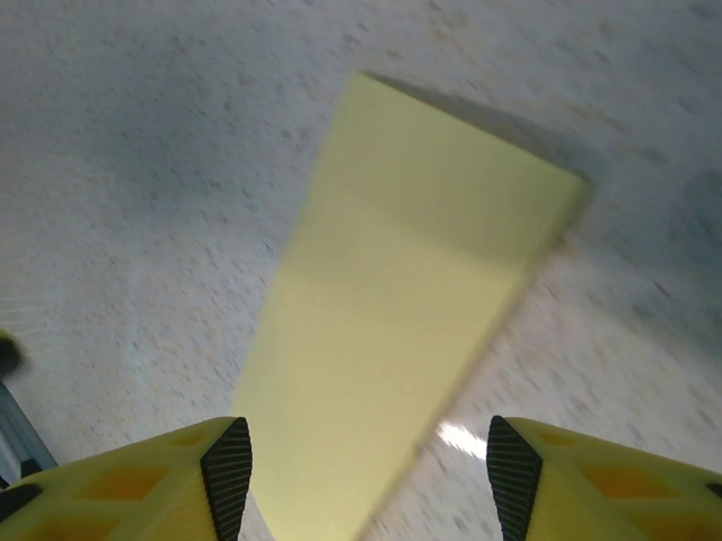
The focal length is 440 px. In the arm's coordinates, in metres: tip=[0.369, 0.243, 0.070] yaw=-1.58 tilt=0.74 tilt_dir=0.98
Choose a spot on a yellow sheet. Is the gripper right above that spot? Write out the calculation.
Yellow sheet: pixel (426, 219)
Spot straight below the gripper: (484, 369)
Offset right in the image ≈ -0.021 m
Offset up in the image ≈ 0.048 m
Image right, in the arm's axes = (cos(yaw), sin(yaw)) = (cos(-1.58), sin(-1.58)) = (-0.009, -1.000)
Image up, in the arm's axes = (-sin(yaw), cos(yaw)) = (1.000, -0.009)
Move = offset right × image right + offset up × image up = -0.021 × (-0.009, -1.000) + 0.048 × (1.000, -0.009) = (0.048, 0.021) m
Target = tip + move = (0.369, 0.243) + (0.048, 0.021) = (0.417, 0.264) m
Length of the move = √(0.048² + 0.021²) = 0.052 m
Lined up (within 0.02 m)? 0.052 ≥ 0.02, so no
